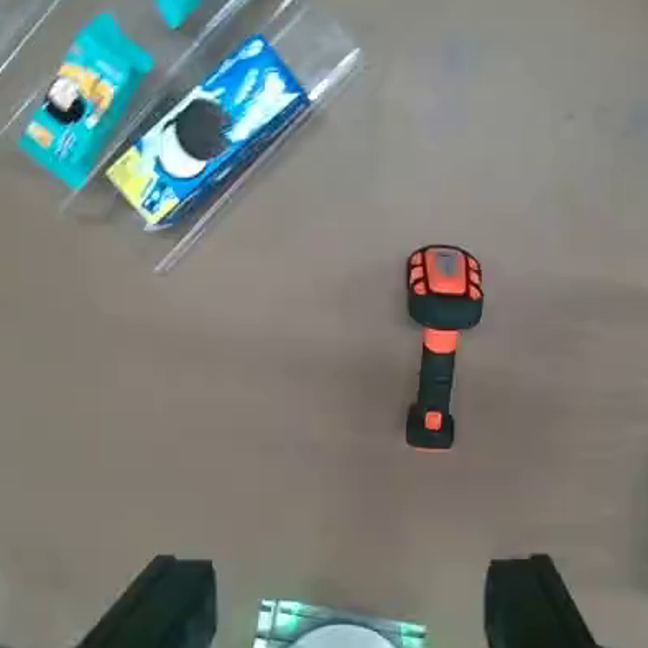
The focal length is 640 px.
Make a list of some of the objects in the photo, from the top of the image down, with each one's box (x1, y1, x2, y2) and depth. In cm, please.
1. blue Oreo cookie package: [107, 35, 309, 229], 53.6 cm
2. orange black barcode scanner: [406, 245, 484, 451], 58.2 cm

